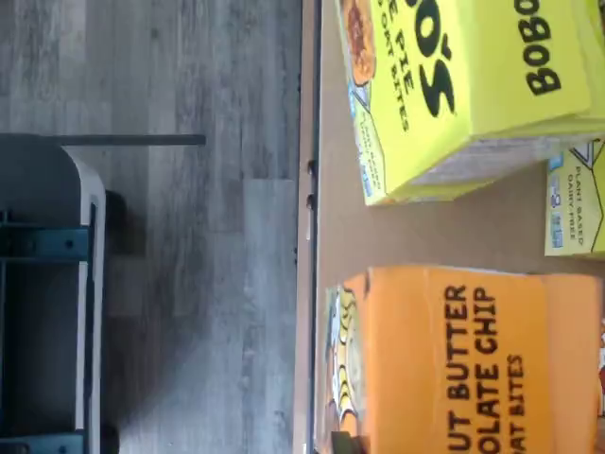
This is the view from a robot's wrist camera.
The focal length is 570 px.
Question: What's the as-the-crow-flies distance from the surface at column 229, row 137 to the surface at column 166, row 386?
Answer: I'd say 17.7 inches.

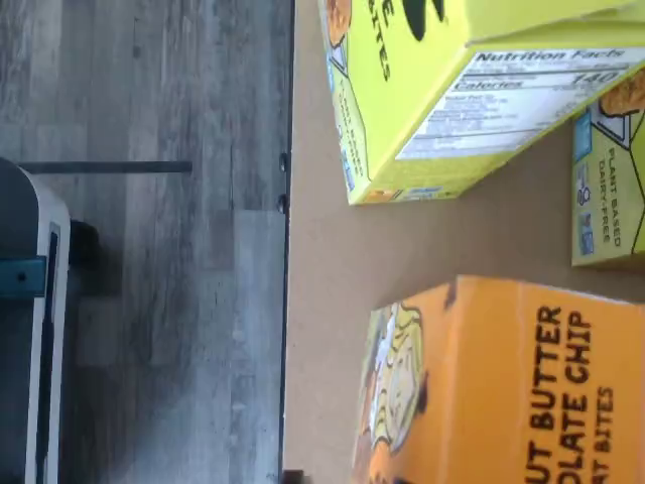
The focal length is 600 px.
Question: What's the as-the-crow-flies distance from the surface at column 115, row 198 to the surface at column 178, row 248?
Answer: I'd say 5.1 inches.

